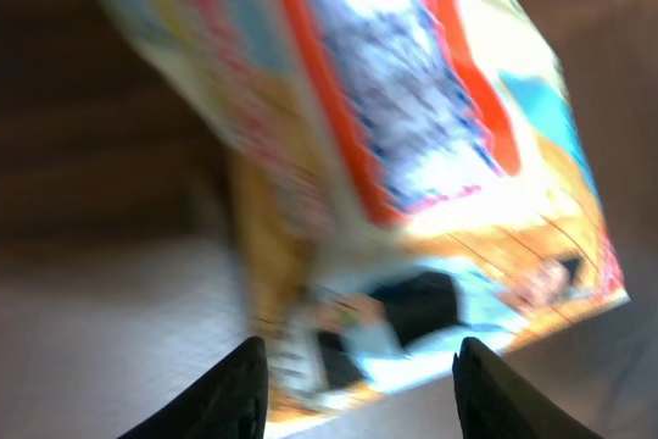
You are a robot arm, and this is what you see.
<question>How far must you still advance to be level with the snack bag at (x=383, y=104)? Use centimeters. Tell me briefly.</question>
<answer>Around 2 cm forward.</answer>
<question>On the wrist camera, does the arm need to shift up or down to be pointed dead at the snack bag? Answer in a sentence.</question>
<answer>The answer is up.</answer>
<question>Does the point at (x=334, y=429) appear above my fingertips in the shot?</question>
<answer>No.</answer>
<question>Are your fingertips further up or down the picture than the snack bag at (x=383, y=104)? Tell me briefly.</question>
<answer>In the picture, the fingertips appear further down.</answer>
